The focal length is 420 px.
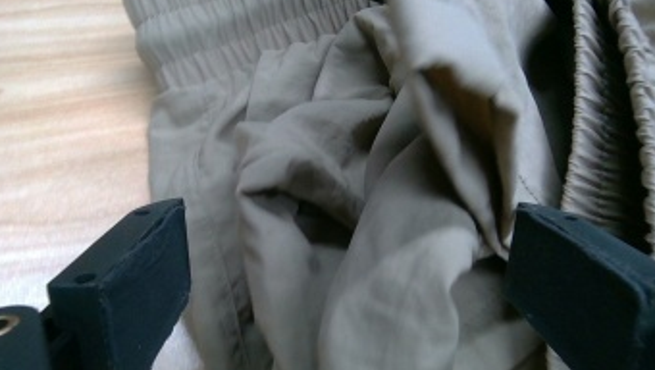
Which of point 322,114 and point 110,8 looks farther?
point 110,8

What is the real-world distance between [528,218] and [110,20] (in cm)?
21.4

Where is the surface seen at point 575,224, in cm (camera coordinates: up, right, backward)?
(-0.8, 4.7, -8.1)

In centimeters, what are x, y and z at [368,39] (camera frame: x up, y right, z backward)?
(6.1, 1.7, -18.0)

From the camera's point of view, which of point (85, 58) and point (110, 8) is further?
point (110, 8)

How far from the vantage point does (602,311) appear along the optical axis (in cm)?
7.0

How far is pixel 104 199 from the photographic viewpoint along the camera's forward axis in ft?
0.50

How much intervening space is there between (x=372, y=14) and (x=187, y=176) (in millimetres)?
102

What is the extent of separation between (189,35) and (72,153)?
0.224 feet

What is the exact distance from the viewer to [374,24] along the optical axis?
0.17 metres

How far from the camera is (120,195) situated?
15.5cm

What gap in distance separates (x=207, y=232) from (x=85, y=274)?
0.07 m

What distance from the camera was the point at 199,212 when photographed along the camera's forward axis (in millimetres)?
137

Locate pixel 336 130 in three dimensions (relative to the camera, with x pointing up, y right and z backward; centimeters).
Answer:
(1.8, 0.3, -13.6)

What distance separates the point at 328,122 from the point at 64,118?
11.4 centimetres

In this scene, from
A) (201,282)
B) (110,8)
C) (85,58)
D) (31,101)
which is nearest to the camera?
(201,282)

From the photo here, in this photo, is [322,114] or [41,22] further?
[41,22]

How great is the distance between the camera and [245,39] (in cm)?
18.7

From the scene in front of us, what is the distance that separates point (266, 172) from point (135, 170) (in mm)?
83

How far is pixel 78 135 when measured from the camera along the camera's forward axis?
0.543ft

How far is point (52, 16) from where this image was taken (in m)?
0.20

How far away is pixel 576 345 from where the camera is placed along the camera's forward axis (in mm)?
75

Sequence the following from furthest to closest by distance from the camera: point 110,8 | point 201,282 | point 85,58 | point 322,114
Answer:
1. point 110,8
2. point 85,58
3. point 322,114
4. point 201,282
